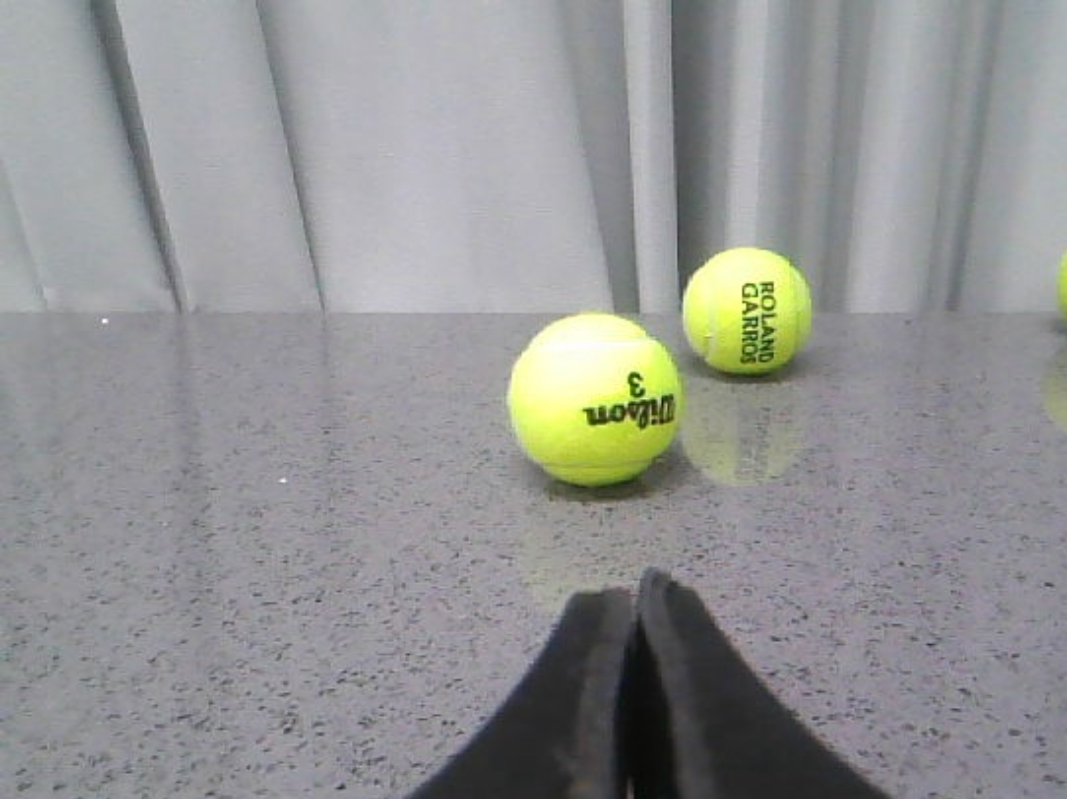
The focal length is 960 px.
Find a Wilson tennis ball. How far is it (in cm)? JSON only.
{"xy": [593, 388], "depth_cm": 35.4}
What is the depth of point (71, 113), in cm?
60.8
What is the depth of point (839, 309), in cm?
66.0
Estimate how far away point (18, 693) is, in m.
0.269
